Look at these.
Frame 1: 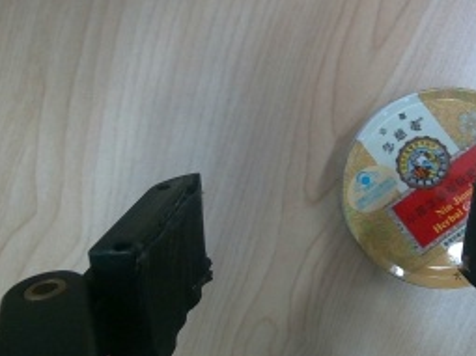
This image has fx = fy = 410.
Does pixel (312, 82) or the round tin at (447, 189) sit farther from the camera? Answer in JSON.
{"value": "pixel (312, 82)"}
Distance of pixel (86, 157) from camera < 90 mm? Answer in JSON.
{"value": false}
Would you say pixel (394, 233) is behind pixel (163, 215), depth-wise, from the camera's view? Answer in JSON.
{"value": true}
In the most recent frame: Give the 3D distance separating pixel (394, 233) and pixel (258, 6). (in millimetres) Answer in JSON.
{"value_mm": 107}
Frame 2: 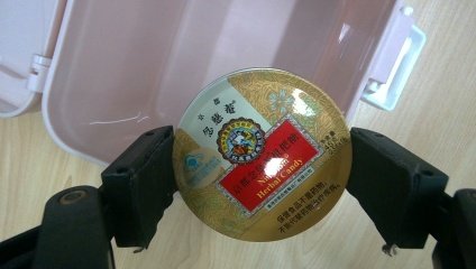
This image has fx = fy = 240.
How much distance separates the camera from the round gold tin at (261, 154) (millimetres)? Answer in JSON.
{"value_mm": 87}
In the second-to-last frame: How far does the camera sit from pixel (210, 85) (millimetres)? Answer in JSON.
{"value_mm": 176}
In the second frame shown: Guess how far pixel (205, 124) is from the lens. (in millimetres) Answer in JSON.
{"value_mm": 87}
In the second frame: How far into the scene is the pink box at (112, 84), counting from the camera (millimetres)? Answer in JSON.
{"value_mm": 176}
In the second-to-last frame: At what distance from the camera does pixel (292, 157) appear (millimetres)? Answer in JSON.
{"value_mm": 167}
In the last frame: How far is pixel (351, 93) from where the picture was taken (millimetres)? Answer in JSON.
{"value_mm": 119}
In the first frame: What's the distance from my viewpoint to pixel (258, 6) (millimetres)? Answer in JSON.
{"value_mm": 169}
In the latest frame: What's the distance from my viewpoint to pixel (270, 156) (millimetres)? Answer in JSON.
{"value_mm": 88}
